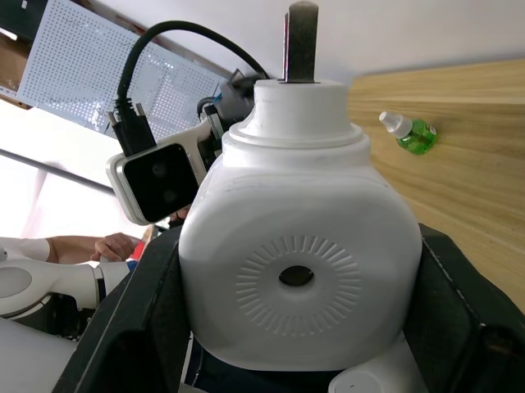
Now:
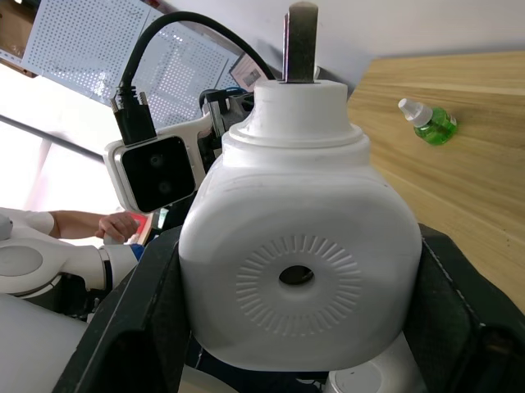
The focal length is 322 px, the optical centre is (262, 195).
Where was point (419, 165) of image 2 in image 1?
[404, 175]
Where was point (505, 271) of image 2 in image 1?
[491, 273]
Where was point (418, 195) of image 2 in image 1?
hidden
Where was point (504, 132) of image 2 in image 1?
[481, 138]
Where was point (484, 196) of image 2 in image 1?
[466, 201]
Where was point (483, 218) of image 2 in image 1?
[467, 222]
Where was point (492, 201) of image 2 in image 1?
[474, 206]
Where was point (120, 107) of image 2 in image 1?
moved
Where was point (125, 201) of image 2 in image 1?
moved
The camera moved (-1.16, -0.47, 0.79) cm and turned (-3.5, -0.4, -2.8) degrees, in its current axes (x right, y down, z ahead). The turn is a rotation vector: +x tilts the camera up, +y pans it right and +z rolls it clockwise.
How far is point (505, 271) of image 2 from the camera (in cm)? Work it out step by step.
In image 1: (491, 273)
Lens distortion: too large to triangulate
Estimated depth: about 29.7 cm
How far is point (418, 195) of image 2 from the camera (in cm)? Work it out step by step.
In image 1: hidden, so can't triangulate
Estimated depth: about 42.5 cm
